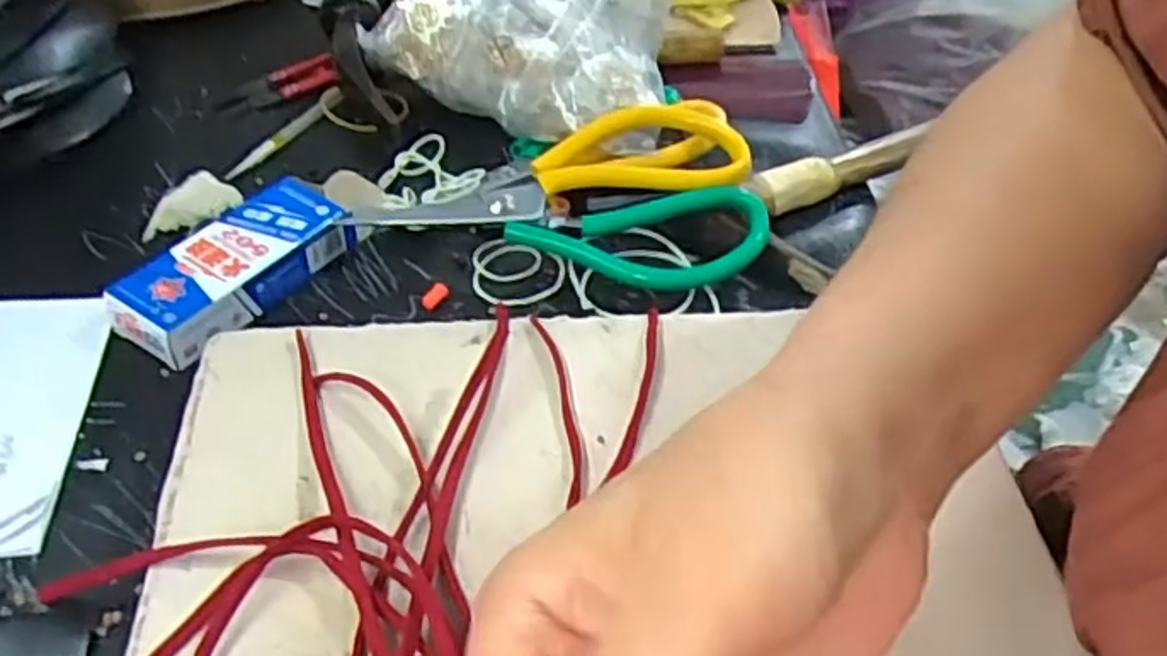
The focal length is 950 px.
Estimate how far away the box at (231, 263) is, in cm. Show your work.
Endpoints: (128, 340), (335, 202)
Real size ≈ 11.1 cm
Size in the image = √((335 - 128)² + (340 - 202)²) = 249 px
Distance = focal length × real size / size in the image = 950 × 11.1 / 249 = 42.3 cm
